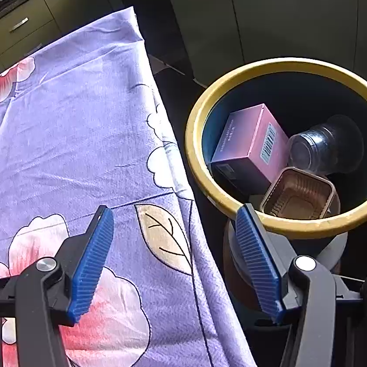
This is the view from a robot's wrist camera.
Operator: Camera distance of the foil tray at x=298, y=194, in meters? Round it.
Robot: approximately 0.28 m
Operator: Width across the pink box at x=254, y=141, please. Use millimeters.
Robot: approximately 83 mm
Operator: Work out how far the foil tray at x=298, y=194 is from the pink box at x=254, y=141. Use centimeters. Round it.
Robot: approximately 8 cm
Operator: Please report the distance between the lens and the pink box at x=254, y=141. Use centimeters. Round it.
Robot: approximately 27 cm
